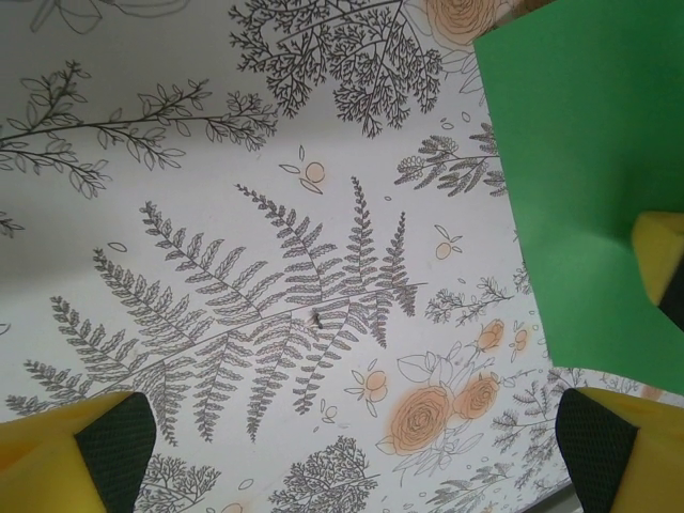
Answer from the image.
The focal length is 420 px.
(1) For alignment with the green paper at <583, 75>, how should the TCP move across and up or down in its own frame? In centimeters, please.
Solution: Right: 9.3 centimeters, up: 6.5 centimeters
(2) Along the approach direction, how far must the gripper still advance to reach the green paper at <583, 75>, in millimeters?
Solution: Around 112 millimeters
